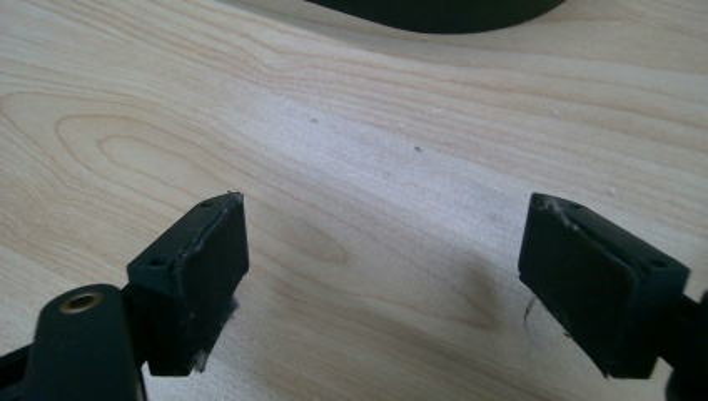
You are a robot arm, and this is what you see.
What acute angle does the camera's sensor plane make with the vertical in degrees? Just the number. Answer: 70
